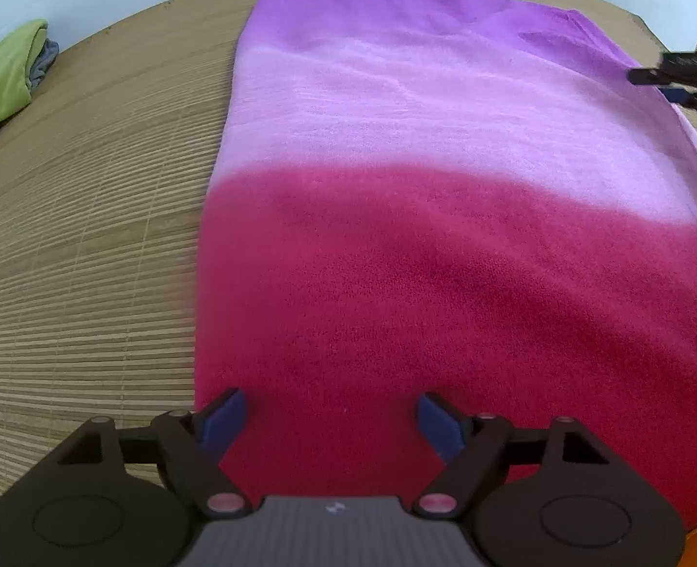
1. So which is further, the point at (88, 272) or the point at (496, 265)?
The point at (88, 272).
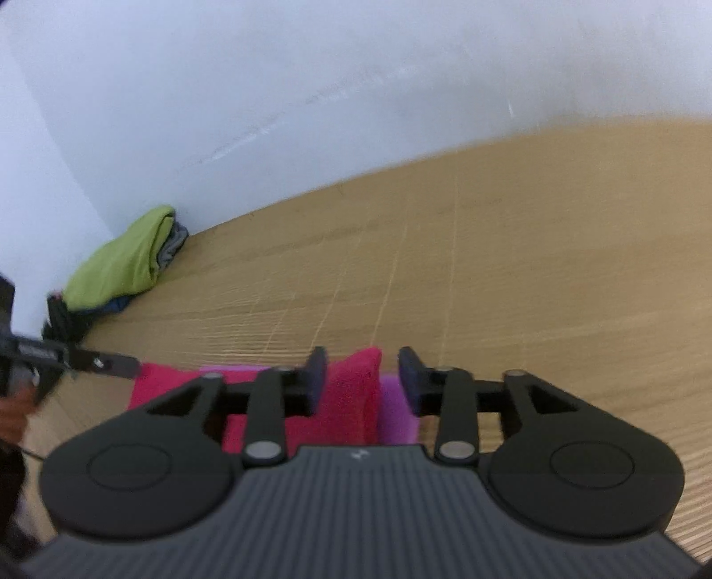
2. So which is further, the point at (302, 39) or the point at (128, 75)?
The point at (128, 75).
